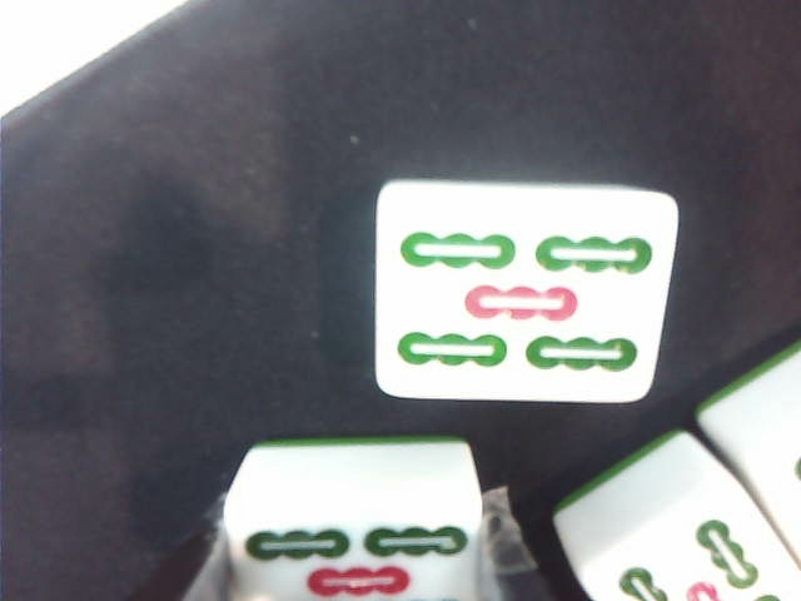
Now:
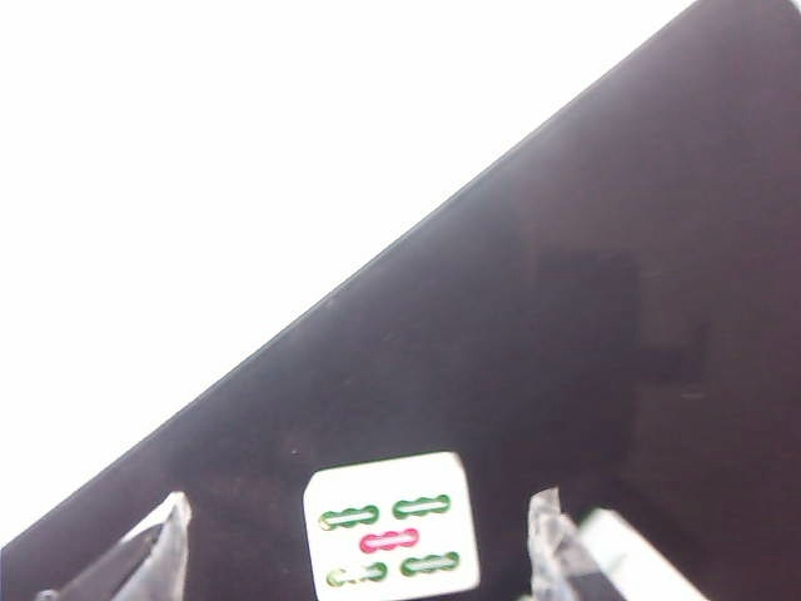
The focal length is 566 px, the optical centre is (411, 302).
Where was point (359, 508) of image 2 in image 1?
[479, 238]
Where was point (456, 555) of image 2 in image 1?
[629, 345]
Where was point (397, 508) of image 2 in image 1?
[547, 250]
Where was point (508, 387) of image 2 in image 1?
[753, 92]
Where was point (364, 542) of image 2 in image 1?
[476, 298]
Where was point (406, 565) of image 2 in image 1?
[539, 348]
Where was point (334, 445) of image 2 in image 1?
[427, 141]
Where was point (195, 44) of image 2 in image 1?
out of view
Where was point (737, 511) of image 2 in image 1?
out of view
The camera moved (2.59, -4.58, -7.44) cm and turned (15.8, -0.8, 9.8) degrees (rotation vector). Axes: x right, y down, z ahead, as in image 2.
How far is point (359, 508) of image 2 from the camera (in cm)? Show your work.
Same point in image 1: (479, 238)
Lens distortion: small
Corrected for the turn = (479, 238) rotated by (-15.8, 0.8, -9.8) degrees = (489, 383)
Parallax in x = 489 − 359 = 130 px
Pixels from centre = 489 − 411 = 78 px
Depth = (focal length × move right − pixels from centre × move ahead) / parallax = (566 × 2.59 − 78 × (-7.44)) / 130 = (1465.94 − (-580.32)) / 130 = 2046.26 / 130 = 15.7 cm
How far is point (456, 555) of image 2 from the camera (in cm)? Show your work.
Same point in image 1: (629, 345)
Lens distortion: small
Corrected for the turn = (629, 345) rotated by (-15.8, 0.8, -9.8) degrees = (668, 467)
Parallax in x = 668 − 456 = 212 px
Pixels from centre = 668 − 411 = 257 px
Depth = (focal length × move right − pixels from centre × move ahead) / parallax = (566 × 2.59 − 257 × (-7.44)) / 212 = (1465.94 − (-1912.08)) / 212 = 3378.02 / 212 = 15.9 cm
